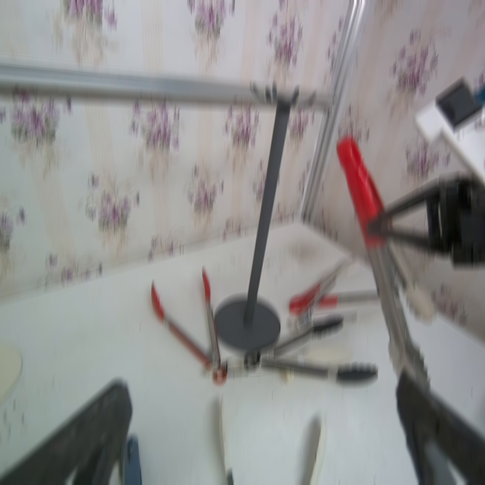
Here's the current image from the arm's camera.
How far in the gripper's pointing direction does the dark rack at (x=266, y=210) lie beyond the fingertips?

Moving straight along its axis, the tool tip reaches the level of the dark rack at (x=266, y=210) after 342 millimeters.

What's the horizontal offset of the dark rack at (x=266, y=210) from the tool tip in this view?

Centering the tool tip on the dark rack at (x=266, y=210) calls for a sideways translation of 3 millimeters to the right.

